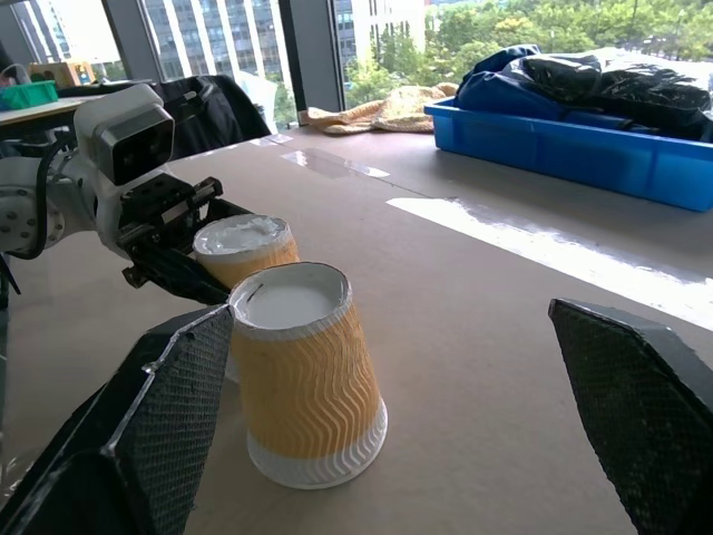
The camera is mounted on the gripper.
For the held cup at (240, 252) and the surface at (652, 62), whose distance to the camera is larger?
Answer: surface at (652, 62)
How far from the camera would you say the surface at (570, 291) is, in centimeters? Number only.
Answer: 29.4
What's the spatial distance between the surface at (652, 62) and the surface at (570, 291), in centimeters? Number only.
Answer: 29.7
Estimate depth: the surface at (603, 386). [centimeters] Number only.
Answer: 7.9
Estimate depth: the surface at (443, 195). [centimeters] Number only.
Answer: 46.1
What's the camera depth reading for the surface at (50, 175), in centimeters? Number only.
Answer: 30.4
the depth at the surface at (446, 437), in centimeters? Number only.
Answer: 21.1
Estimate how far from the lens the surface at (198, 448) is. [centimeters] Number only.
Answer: 7.9
